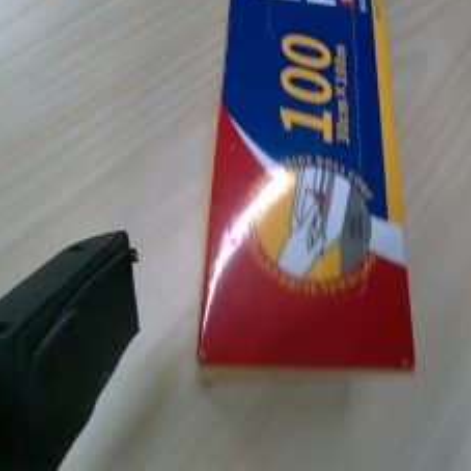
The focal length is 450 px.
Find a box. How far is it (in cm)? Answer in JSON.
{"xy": [306, 308], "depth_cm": 13.1}
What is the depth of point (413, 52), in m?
0.22
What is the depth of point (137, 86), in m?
0.18
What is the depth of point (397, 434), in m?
0.15
